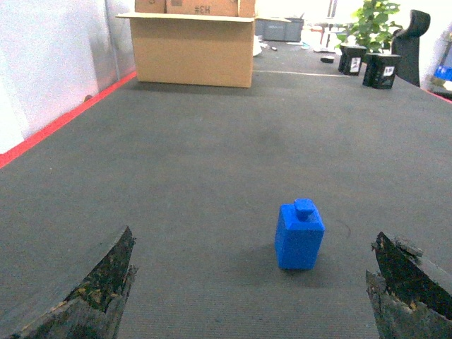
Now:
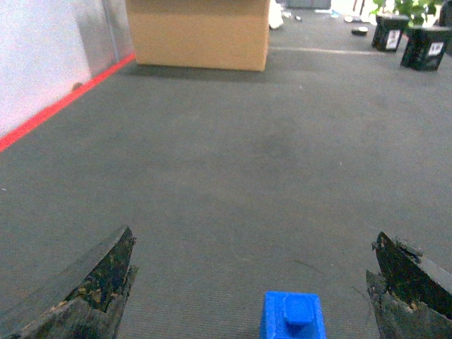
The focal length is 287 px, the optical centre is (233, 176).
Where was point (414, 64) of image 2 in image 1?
[373, 83]
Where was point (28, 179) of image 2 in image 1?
[68, 162]
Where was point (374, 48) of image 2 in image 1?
[340, 72]
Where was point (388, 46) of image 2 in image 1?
[351, 70]
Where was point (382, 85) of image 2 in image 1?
[349, 98]
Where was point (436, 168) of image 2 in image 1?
[393, 151]
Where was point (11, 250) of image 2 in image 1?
[72, 205]
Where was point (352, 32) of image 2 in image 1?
[321, 59]
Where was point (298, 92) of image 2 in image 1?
[281, 103]
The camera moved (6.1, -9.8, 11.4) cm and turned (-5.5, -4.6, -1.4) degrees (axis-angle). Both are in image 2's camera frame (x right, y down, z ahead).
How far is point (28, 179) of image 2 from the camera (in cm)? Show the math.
In image 1: (68, 162)
Lens distortion: small
Without the rotation = (68, 162) rotated by (5.5, 4.6, 1.4) degrees = (97, 132)
Shift in x = 97 - 28 = 69 px
Pixels from centre = 97 - 233 = -136 px
Depth = (focal length * move right - pixels from centre * move ahead) / shift = (287 * 6.1 - (-136) * 11.4) / 69 = (1750.7 - (-1550.4)) / 69 = 3301.1 / 69 = 47.8 cm
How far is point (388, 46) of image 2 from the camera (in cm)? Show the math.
In image 1: (351, 70)
Lens distortion: small
Without the rotation = (351, 70) rotated by (5.5, 4.6, 1.4) degrees = (388, 36)
Shift in y = 36 - 46 = -10 px
Pixels from centre = 36 - 176 = -140 px
Depth = (focal length * move down - pixels from centre * move ahead) / shift = (287 * (-9.8) - (-140) * 11.4) / (-10) = (-2812.6 - (-1596)) / (-10) = -1216.6 / (-10) = 121.7 cm
